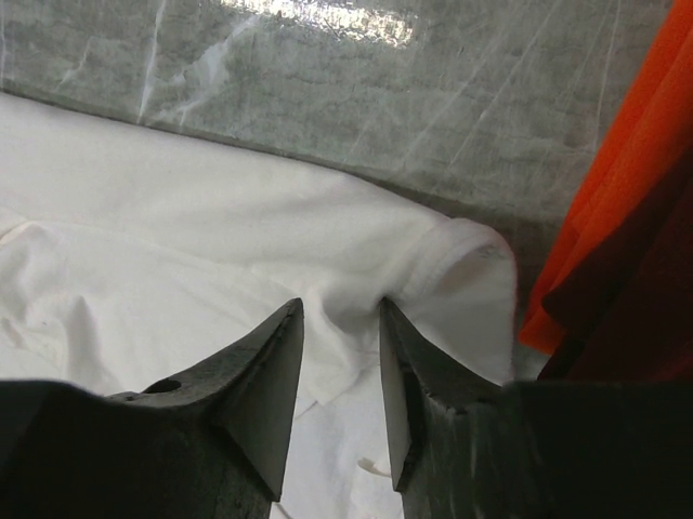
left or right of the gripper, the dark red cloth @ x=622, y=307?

right

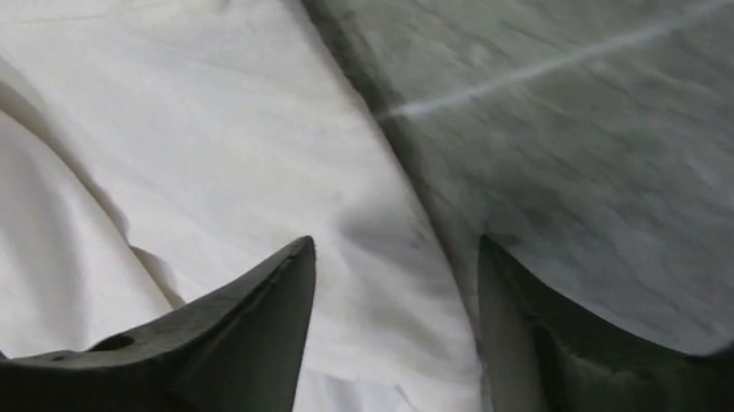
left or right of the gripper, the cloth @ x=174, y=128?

left

